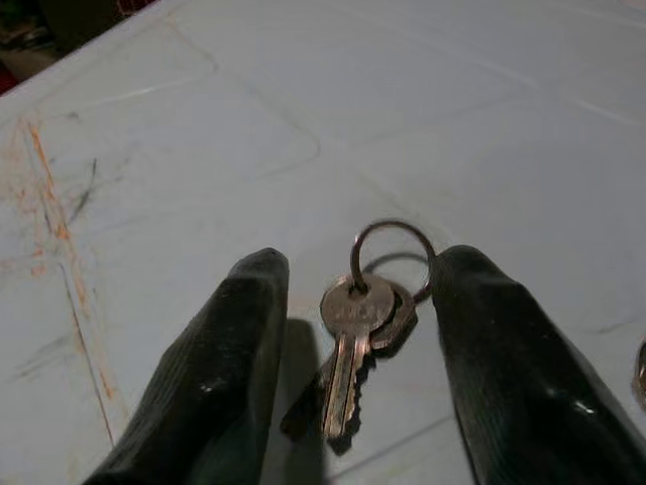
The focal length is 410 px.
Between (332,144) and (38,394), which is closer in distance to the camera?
(38,394)

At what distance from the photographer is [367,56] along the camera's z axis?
0.805 ft

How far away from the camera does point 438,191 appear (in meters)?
0.154

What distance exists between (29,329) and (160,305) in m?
0.039

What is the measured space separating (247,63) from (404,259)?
180mm

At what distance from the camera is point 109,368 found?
110 mm

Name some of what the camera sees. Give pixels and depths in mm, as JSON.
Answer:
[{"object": "keys", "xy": [355, 332], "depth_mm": 108}]

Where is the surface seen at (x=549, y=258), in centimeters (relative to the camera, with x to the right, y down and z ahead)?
(7.1, 0.6, 12.7)

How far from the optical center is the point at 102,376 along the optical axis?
0.356ft

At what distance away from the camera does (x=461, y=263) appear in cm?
9.8

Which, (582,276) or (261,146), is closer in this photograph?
(582,276)

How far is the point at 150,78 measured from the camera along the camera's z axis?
0.242 m

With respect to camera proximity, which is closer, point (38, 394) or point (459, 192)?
point (38, 394)

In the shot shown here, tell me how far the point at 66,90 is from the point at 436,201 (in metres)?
0.225

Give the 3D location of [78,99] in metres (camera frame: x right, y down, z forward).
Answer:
(-0.140, -0.079, 0.227)

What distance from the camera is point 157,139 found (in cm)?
19.3

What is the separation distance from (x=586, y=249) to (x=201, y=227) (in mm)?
131

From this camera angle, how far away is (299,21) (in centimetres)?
29.2
